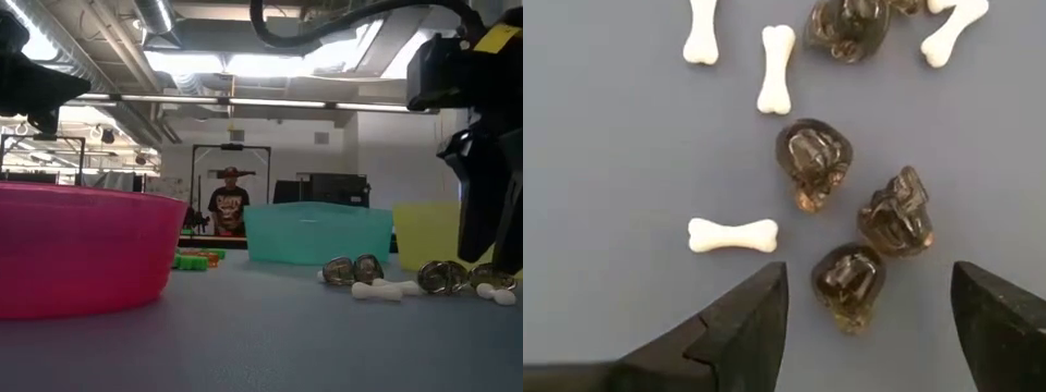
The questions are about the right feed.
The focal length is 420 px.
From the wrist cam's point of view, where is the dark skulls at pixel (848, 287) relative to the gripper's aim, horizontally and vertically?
0.6 centimetres left / 0.1 centimetres down.

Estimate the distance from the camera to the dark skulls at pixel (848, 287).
Around 11.0 centimetres.

